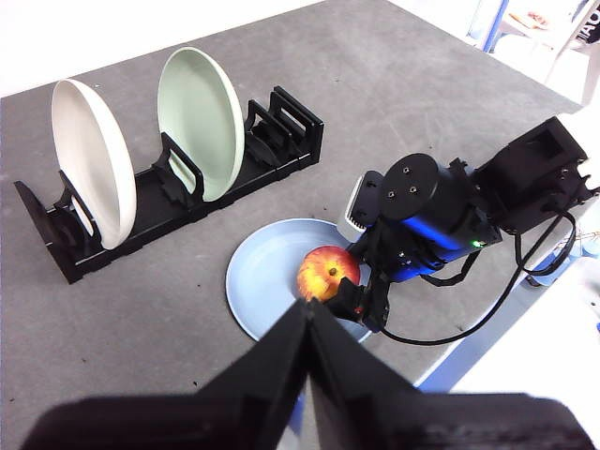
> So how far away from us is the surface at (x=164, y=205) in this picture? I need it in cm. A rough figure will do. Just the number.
61
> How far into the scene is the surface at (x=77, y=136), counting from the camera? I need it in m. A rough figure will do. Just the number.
0.54
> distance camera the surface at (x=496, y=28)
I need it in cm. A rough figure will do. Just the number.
130
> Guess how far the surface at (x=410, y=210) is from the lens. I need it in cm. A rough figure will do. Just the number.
34
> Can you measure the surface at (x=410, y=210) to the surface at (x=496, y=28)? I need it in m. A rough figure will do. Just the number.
1.23
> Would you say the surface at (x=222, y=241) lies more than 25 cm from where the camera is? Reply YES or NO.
YES
